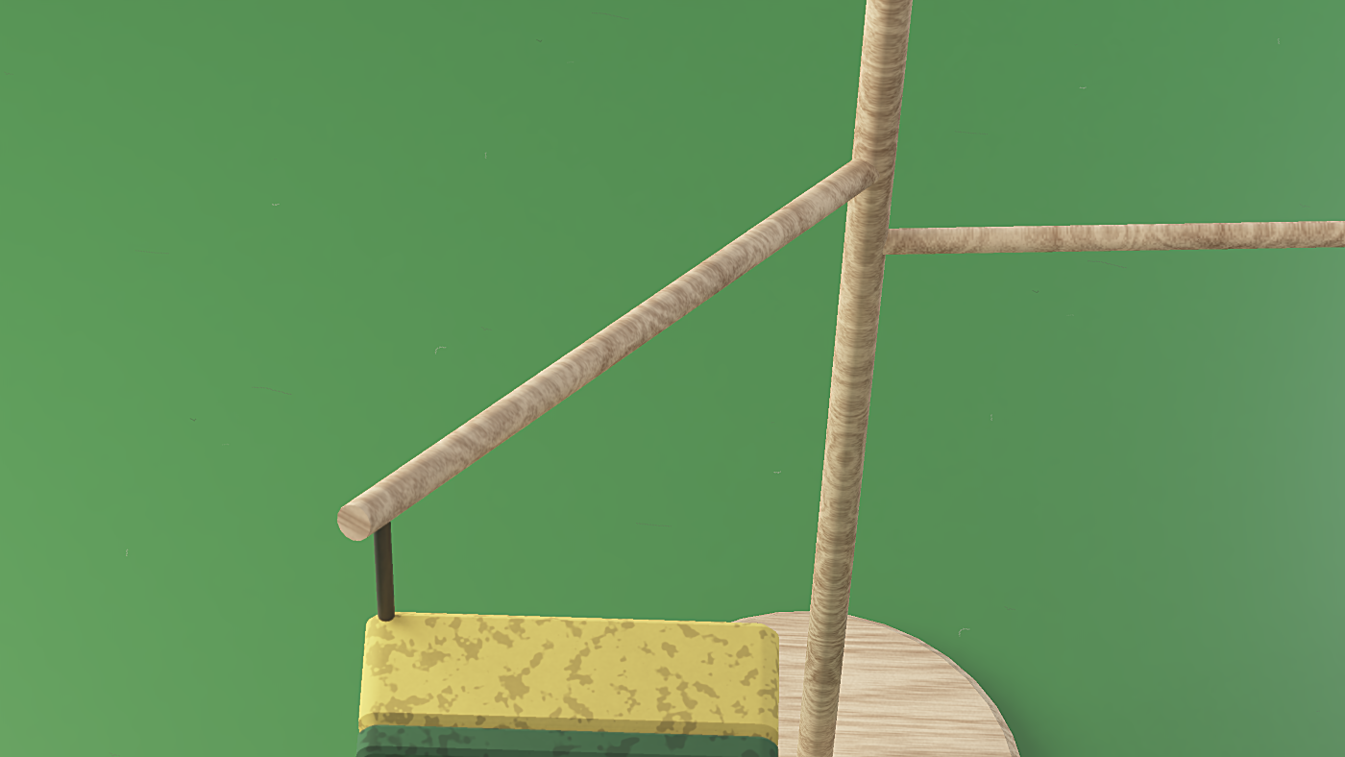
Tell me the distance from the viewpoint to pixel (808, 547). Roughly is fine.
1144 millimeters
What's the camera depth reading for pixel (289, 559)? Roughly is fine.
1137 millimeters
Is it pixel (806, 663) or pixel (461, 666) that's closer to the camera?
pixel (461, 666)
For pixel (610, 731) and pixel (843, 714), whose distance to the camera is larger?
pixel (843, 714)
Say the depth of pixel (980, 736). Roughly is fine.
1091 millimeters
